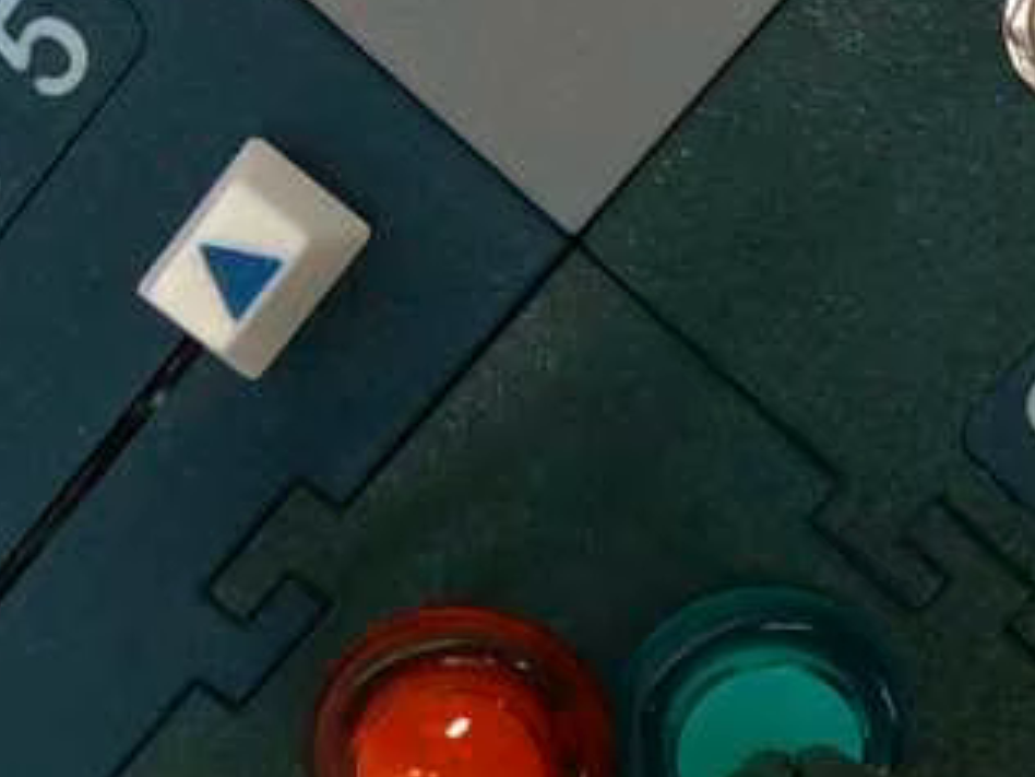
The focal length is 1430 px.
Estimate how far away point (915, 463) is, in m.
0.150
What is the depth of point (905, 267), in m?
0.144
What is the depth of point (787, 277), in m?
0.144
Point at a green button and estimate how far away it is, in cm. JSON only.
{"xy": [761, 703], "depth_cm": 14.8}
